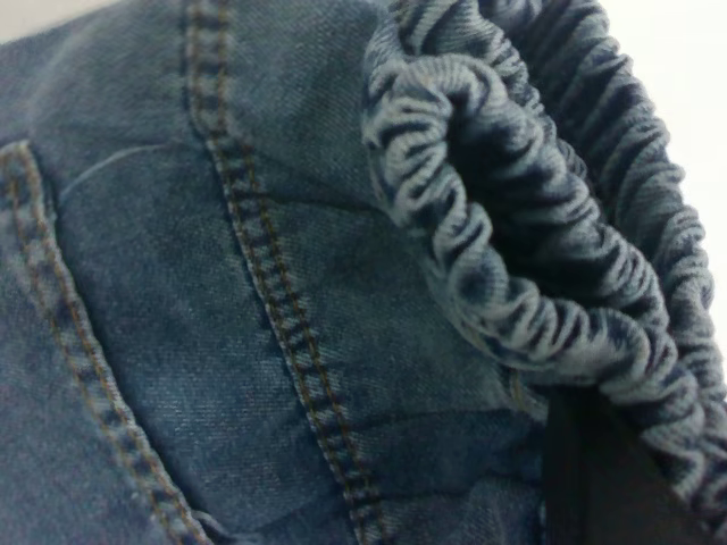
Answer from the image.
- Judging from the image, how far is the point at <184, 385> from the point at <250, 308>? Answer in cm.
- approx. 2.2 cm
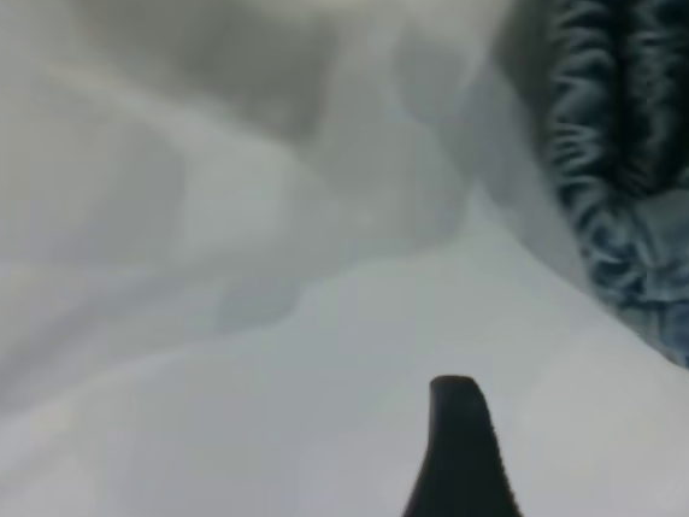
- Judging from the image, how far is the point at <36, 92> from the point at <245, 19>? Answer in cm.
- approx. 3.9 cm
